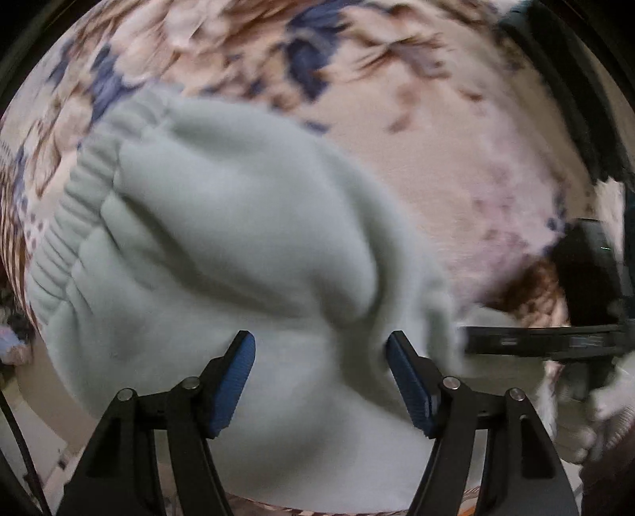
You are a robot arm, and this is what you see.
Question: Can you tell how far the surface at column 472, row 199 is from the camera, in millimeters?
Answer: roughly 144 millimetres

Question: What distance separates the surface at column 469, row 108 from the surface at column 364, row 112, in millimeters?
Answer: roughly 91 millimetres

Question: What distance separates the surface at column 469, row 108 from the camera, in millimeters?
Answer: roughly 128 millimetres

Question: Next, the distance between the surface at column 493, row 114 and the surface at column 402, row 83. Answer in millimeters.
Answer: roughly 90 millimetres

